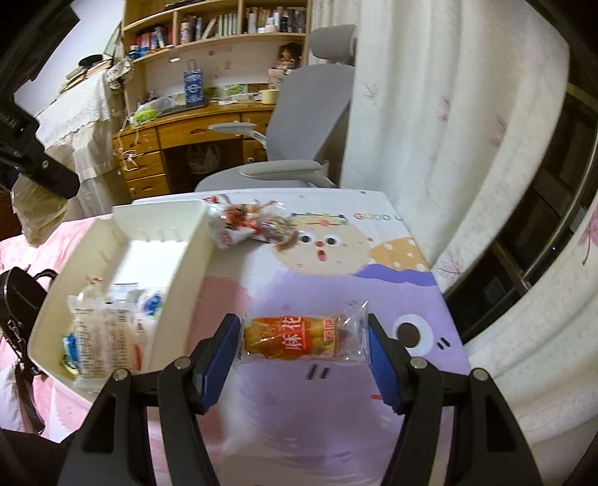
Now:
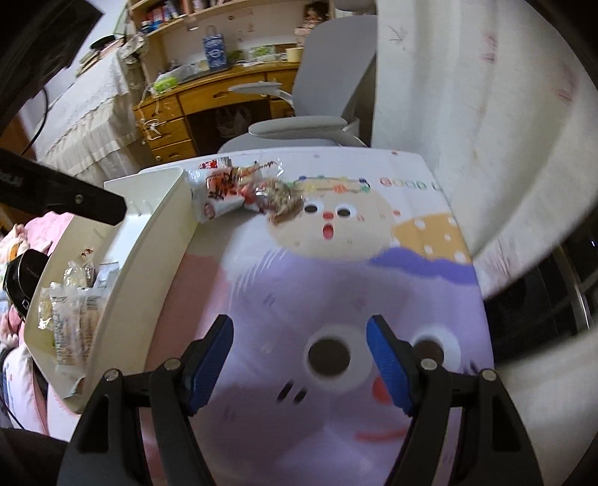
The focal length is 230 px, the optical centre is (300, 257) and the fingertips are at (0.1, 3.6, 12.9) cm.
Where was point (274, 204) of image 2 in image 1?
[280, 235]
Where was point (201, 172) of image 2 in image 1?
[215, 207]
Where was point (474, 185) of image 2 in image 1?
[428, 215]
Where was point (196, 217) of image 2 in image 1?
[216, 245]
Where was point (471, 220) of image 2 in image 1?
[427, 240]
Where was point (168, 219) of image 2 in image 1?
[197, 245]
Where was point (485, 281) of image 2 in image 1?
[442, 281]
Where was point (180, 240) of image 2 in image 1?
[202, 264]
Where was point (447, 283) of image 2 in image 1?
[414, 286]
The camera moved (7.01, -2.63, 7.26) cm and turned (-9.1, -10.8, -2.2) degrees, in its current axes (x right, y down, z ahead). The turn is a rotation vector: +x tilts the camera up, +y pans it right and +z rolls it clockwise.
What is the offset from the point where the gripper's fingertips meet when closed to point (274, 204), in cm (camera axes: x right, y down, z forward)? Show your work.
Same point in image 1: (280, 235)
Lens distortion: small
Corrected for the turn = (280, 235) rotated by (9.1, 10.8, 2.2) degrees = (325, 197)
Disparity in x = 325 - 274 = 51 px
Pixels from centre = 325 - 300 = 25 px
Depth = (focal length · move right - pixels from centre · move ahead) / disparity = (230 · 7.01 - 25 · 7.26) / 51 = (1612.3 - 181.5) / 51 = 1430.8 / 51 = 28.1 cm
Right of the camera ≈ -3.2 cm
Down from the camera ≈ -6.7 cm
Offset = (right, down, depth) - fingertips = (-3.2, -6.7, 28.1) - (0.1, 3.6, 12.9) = (-3.3, -10.3, 15.2) cm
Would the fingertips close on that exact spot? no
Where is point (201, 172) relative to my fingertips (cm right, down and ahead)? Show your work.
Same point in image 1: (215, 207)
Lens distortion: too large to triangulate
Estimated depth ≈ 28.3 cm
Right of the camera ≈ -13.8 cm
Down from the camera ≈ -11.8 cm
Offset = (right, down, depth) - fingertips = (-13.8, -11.8, 28.3) - (0.1, 3.6, 12.9) = (-13.9, -15.4, 15.4) cm
Would the fingertips close on that exact spot? no
